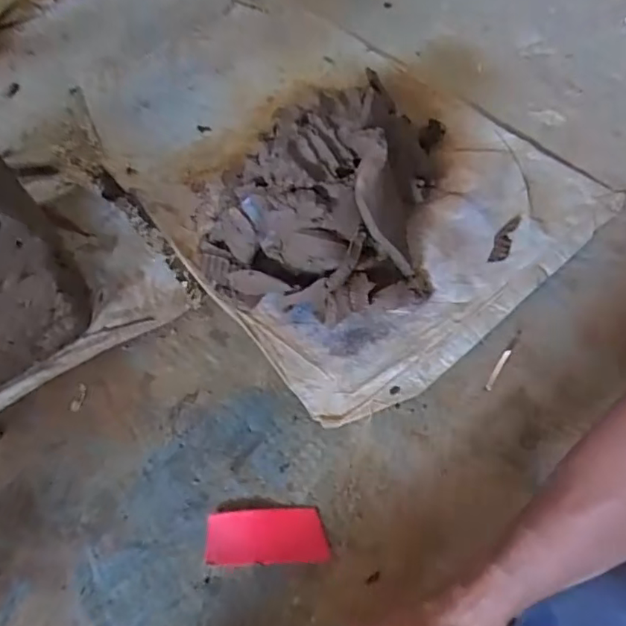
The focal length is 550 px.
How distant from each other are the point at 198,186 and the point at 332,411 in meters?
0.339

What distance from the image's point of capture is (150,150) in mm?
786

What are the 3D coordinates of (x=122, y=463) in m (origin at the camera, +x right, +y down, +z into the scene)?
(-0.187, 0.148, 0.540)

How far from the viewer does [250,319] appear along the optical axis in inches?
24.30

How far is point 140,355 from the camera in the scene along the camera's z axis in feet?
1.977

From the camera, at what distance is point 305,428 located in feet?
1.797

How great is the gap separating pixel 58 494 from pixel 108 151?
480 mm

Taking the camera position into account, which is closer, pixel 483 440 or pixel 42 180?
pixel 483 440

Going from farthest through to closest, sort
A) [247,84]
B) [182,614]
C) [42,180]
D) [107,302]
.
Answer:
[247,84]
[42,180]
[107,302]
[182,614]

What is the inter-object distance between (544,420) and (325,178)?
0.333 meters

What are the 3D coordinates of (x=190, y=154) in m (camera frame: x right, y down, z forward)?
(-0.169, -0.219, 0.759)

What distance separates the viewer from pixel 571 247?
2.077ft

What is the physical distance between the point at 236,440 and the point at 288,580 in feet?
0.450

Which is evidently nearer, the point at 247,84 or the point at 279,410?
the point at 279,410

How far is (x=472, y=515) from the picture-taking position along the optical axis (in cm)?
48.5

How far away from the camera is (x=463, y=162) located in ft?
2.361

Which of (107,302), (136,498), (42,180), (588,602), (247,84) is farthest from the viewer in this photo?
(247,84)

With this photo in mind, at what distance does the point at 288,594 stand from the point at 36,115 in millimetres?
777

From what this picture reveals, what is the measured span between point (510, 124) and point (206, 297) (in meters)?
0.478

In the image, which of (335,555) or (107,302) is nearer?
(335,555)

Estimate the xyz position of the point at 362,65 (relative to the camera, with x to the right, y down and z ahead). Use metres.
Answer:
(0.075, -0.375, 0.836)

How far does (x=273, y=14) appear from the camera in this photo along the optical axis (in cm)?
91.9

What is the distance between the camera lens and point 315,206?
0.575 meters
